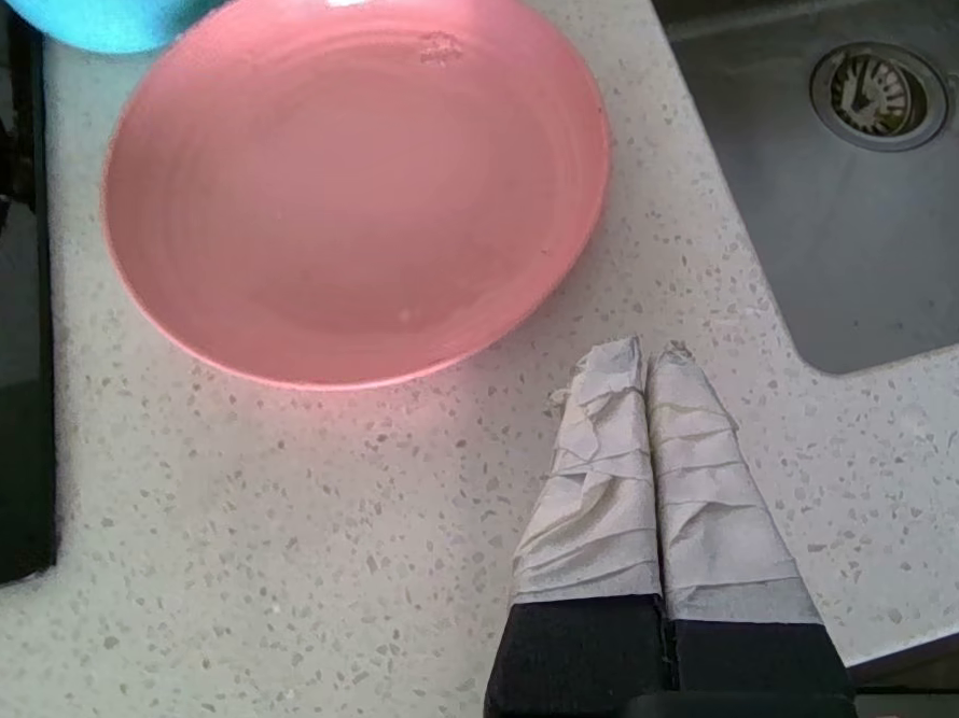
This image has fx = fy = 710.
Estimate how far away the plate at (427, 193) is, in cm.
26.7
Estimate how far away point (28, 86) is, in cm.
31.1
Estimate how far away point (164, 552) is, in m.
0.245
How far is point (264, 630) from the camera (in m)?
0.236
